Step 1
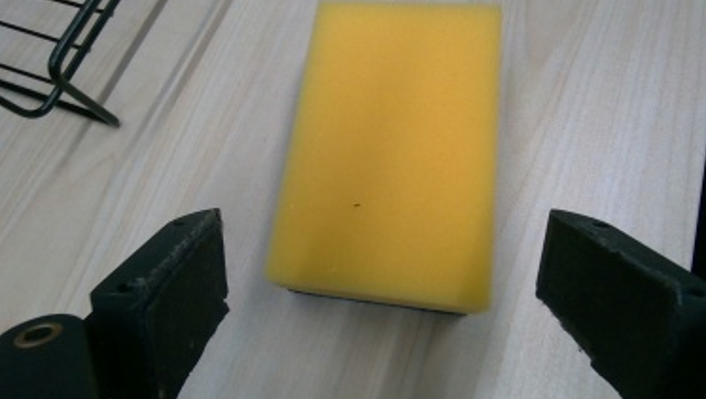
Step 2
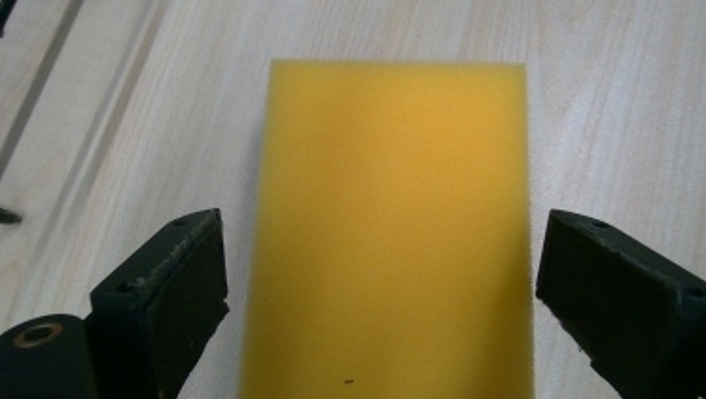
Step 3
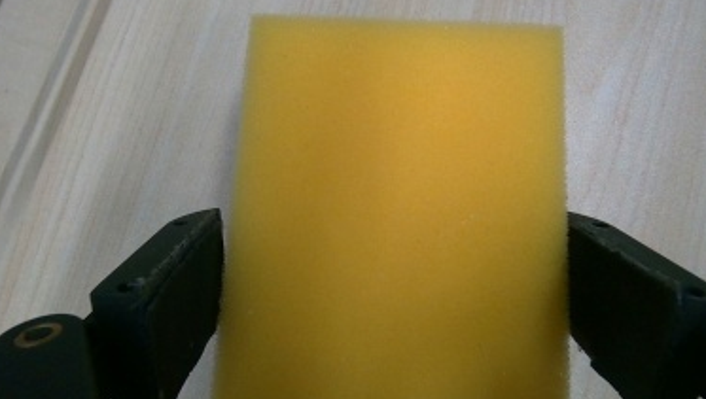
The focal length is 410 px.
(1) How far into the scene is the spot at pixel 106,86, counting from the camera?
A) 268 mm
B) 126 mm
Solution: B
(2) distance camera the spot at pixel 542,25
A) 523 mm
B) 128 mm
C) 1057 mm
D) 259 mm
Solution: B
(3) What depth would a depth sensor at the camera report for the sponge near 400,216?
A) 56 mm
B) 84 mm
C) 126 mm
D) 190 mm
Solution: B
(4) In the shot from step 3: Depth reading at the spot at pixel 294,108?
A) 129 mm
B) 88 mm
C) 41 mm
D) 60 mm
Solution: B
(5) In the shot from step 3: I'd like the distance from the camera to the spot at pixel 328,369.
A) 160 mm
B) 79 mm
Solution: B
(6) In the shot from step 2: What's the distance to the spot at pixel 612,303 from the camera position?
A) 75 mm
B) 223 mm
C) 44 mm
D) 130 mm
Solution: A
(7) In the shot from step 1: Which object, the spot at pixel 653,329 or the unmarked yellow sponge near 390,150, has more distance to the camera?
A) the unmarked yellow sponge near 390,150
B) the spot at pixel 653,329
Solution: A
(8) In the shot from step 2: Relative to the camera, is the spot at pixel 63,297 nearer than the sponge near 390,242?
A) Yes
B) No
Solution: B
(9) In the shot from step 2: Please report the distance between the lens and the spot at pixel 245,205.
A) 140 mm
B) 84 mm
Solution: A
